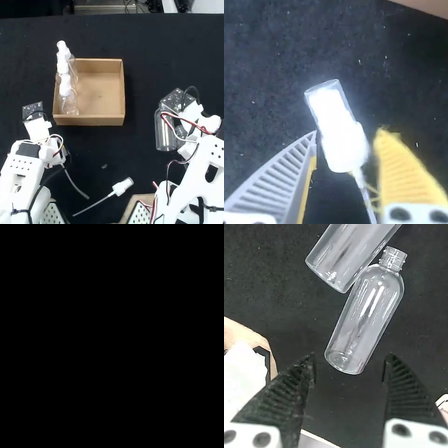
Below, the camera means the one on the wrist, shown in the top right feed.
[request] Estimate the camera's range to pixel (429, 69). I need it in cm. Reply in plain English.
[reply] Pixel (429, 69) sits about 12.6 centimetres away.
[request] I'd like the distance from the camera to pixel (432, 0). I need it in cm. Reply in plain English.
[reply] Depth: 9.3 centimetres.
[request] Check: pixel (324, 76) nearer than 6 centimetres to camera?
[reply] No
[request] Pixel (401, 60) — depth in cm? Reply in plain English.
[reply] 12.3 centimetres or so.
